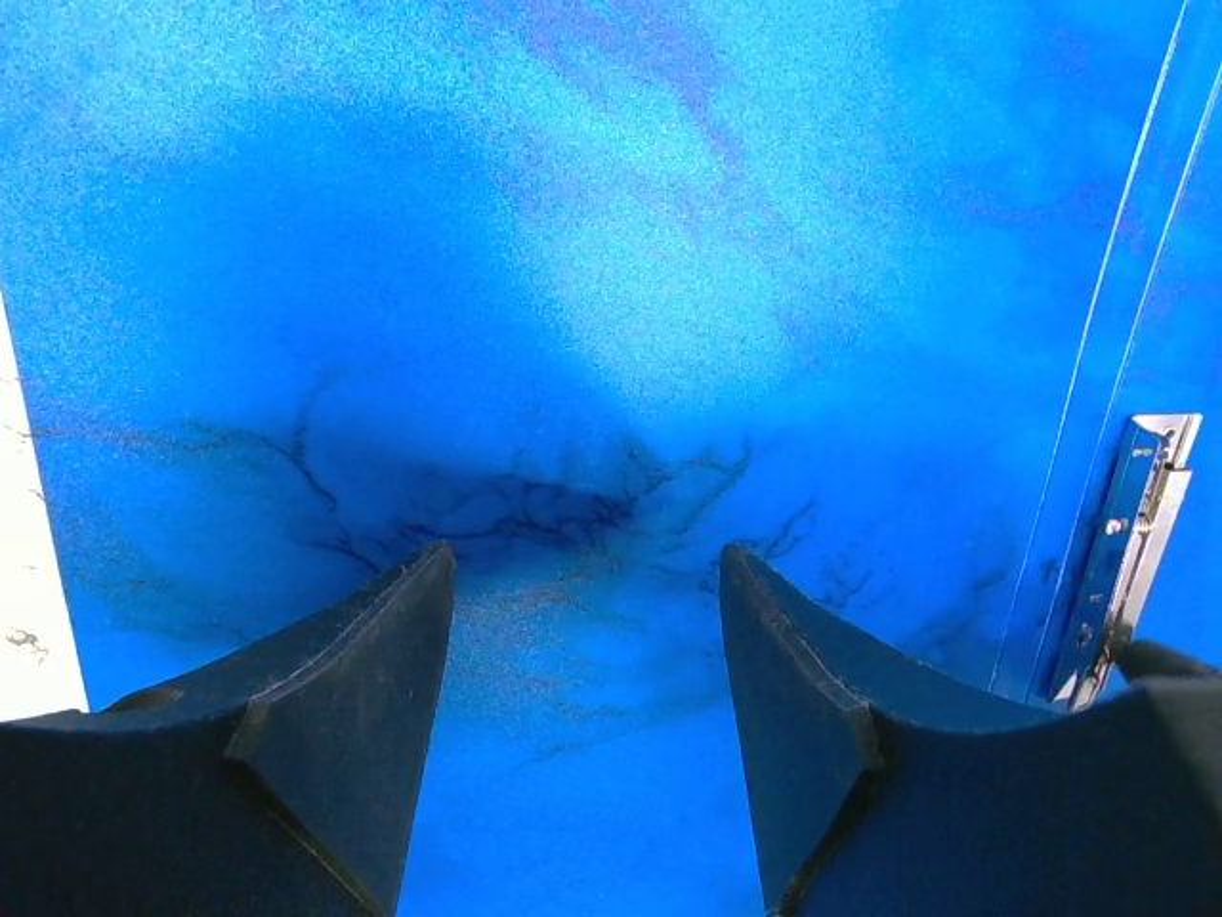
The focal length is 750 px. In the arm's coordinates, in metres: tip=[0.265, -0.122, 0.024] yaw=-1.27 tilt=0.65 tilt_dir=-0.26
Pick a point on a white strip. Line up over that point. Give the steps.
White strip: pixel (41, 667)
Going straight down, the gripper lands at: (561, 535)
Error right in the picture ≈ -0.097 m
Error up in the picture ≈ -0.010 m
Picture right, in the arm's axes = (cos(yaw), sin(yaw)) = (cos(-1.27), sin(-1.27)) = (0.296, -0.955)
Picture up, in the arm's axes = (-sin(yaw), cos(yaw)) = (0.955, 0.296)
Move = error right × picture right + error up × picture up = -0.097 × (0.296, -0.955) + (-0.010) × (0.955, 0.296) = (-0.038, 0.090) m
Target = tip + move = (0.265, -0.122) + (-0.038, 0.090) = (0.227, -0.032) m
Distance to move = √((-0.038)² + 0.090²) = 0.098 m
Lined up before moving (within 0.02 m)? 0.098 ≥ 0.02, so no
